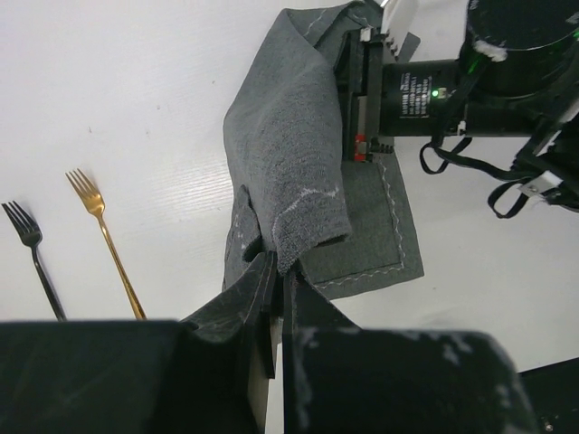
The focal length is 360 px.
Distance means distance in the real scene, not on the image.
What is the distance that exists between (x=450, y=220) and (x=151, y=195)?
38.1cm

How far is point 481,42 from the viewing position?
177 millimetres

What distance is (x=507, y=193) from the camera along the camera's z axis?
44.0 centimetres

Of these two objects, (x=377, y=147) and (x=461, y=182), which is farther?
(x=461, y=182)

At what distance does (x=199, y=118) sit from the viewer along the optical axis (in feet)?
1.433

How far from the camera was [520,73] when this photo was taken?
18.7 cm

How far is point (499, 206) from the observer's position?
441 mm

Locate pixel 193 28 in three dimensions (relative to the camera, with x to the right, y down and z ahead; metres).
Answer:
(-0.117, -0.246, 0.428)

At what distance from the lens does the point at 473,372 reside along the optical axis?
3.0 centimetres

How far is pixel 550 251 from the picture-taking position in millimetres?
445

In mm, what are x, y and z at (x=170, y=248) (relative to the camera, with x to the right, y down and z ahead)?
(-151, 28, 450)

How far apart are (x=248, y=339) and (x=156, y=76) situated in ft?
1.482

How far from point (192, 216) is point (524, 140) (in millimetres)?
432

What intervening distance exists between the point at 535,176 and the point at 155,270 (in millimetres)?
413

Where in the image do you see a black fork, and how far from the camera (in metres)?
(35,258), 0.449 metres

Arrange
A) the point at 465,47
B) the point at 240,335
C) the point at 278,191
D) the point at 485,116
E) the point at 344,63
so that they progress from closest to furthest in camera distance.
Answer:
the point at 240,335
the point at 278,191
the point at 465,47
the point at 485,116
the point at 344,63

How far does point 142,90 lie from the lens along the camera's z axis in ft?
1.426

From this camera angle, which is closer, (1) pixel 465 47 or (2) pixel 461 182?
(1) pixel 465 47
